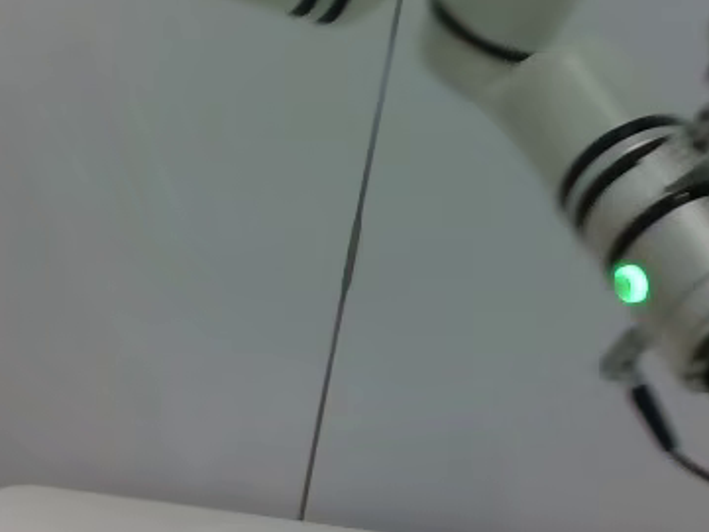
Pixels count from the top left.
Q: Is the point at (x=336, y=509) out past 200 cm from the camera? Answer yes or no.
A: No.
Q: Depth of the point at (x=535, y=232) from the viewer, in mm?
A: 767 mm.
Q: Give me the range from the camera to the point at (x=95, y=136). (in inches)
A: 28.2 in.
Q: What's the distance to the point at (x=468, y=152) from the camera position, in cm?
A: 75.1 cm.
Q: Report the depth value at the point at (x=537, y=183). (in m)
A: 0.762 m.
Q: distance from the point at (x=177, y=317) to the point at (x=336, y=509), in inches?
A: 6.4 in.
